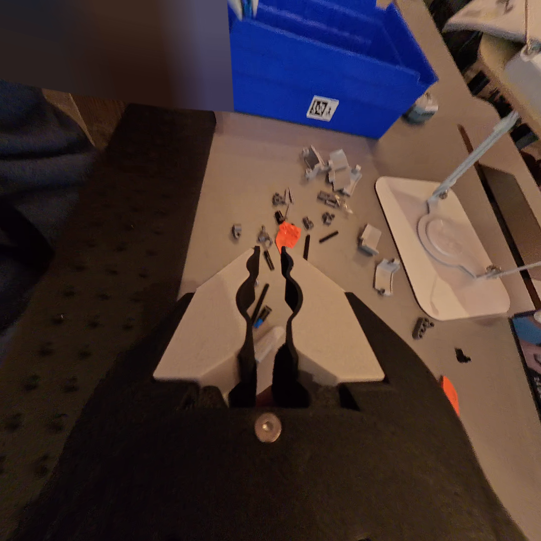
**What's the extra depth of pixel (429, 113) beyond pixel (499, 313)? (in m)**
~0.127 metres.

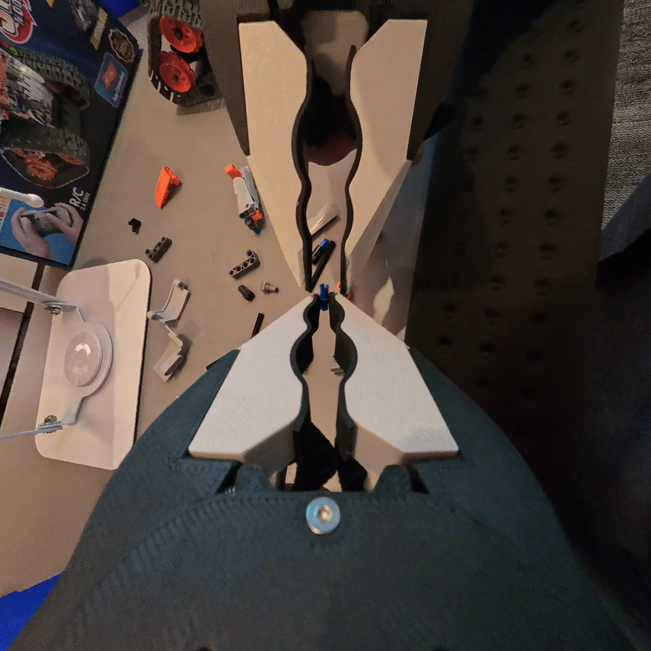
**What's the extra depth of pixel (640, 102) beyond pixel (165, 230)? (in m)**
~0.502 metres.

